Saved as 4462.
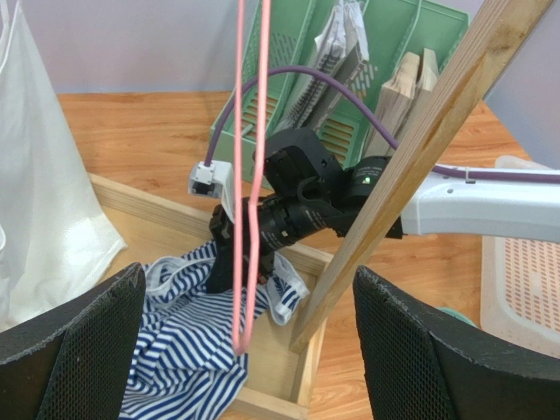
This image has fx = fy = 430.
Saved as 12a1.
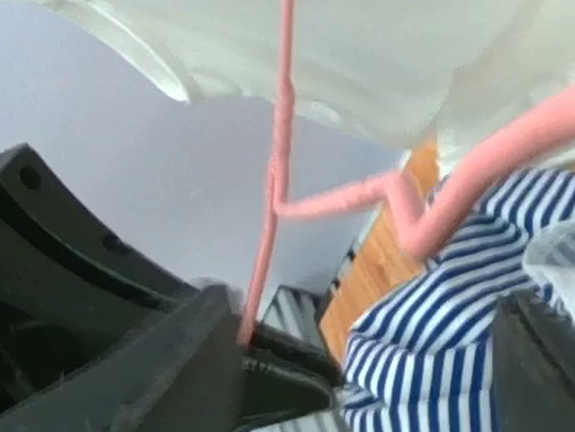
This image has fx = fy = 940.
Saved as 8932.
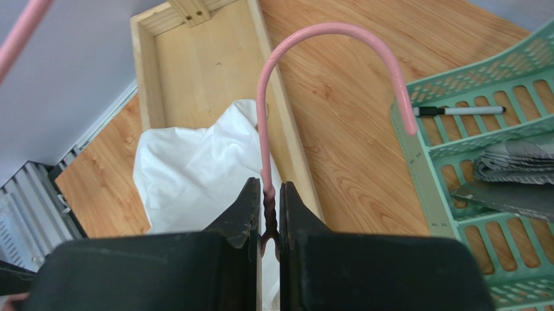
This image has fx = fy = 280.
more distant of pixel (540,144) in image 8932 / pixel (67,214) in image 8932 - pixel (67,214) in image 8932
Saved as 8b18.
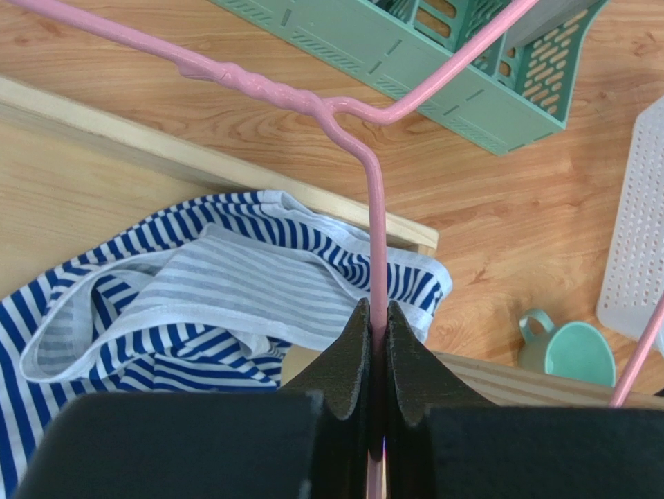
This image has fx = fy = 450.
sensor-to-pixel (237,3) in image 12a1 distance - 19 inches
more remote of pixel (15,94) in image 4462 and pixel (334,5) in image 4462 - pixel (334,5) in image 4462
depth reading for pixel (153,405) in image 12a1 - 4 inches
